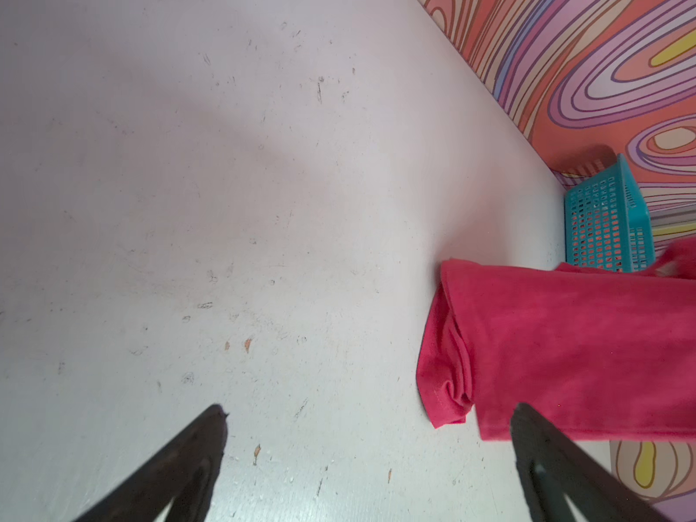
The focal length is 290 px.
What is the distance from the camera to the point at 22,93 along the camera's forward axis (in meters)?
0.149

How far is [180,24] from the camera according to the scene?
0.633 feet

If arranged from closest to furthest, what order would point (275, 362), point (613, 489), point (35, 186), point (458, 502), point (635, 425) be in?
point (613, 489)
point (35, 186)
point (275, 362)
point (635, 425)
point (458, 502)

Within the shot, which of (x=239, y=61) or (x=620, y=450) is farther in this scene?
(x=620, y=450)

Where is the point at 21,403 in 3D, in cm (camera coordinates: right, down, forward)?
(-14.1, 5.8, 13.8)

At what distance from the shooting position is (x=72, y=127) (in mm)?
158

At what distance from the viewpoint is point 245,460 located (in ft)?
0.610

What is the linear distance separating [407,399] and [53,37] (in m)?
0.324

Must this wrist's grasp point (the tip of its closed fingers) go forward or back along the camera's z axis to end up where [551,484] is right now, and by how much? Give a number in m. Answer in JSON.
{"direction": "back", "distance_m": 0.019}

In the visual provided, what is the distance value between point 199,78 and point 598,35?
1.708 feet

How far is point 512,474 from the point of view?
1.167 ft

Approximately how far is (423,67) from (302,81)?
18.4 cm

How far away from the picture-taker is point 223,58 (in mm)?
206

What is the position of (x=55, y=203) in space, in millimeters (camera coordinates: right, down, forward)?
(-141, -26, 151)

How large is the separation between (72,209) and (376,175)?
0.700 ft

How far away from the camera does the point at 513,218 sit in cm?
44.2

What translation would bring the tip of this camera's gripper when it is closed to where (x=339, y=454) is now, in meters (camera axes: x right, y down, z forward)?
(-0.011, 0.086, 0.128)

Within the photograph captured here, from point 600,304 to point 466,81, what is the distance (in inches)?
12.74

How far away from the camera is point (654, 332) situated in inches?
9.03

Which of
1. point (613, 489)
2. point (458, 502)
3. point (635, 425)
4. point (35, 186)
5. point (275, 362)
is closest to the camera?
point (613, 489)

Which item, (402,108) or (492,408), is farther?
(402,108)

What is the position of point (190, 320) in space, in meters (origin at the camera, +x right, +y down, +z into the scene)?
(-0.091, 0.032, 0.177)

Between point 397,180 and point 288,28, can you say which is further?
point 397,180

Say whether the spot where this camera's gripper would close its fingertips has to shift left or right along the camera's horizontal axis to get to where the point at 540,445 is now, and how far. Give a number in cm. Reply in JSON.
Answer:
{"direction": "right", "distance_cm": 4.6}

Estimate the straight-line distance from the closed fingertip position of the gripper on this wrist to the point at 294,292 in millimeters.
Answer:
133

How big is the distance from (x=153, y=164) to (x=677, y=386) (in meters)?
0.407

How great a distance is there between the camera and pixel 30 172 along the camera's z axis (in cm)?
14.7
